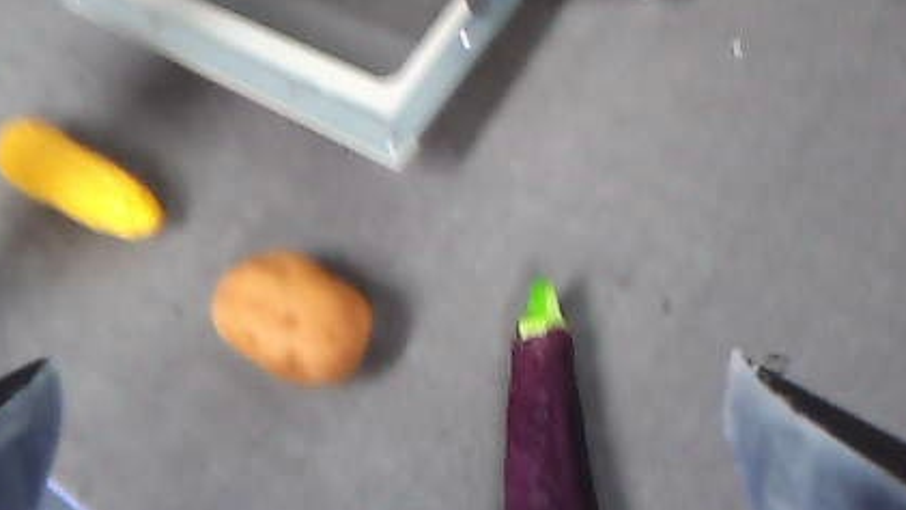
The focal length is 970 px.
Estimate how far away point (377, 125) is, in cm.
53.3
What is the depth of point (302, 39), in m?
0.638
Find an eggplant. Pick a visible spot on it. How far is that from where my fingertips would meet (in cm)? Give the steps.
Where the fingertips would meet: pixel (406, 384), depth: about 13.4 cm
Eggplant: pixel (551, 483), depth: about 44.0 cm
Forward = object depth - fingertip depth = 44.0 - 13.4 = 30.6 cm
Right of the fingertips: about 6.6 cm
Down from the fingertips: about 10.4 cm
Total distance = sqrt(forward^2 + right^2 + down^2) = sqrt(30.6^2 + 6.6^2 + 10.4^2) = 33.0 cm
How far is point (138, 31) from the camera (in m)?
0.622
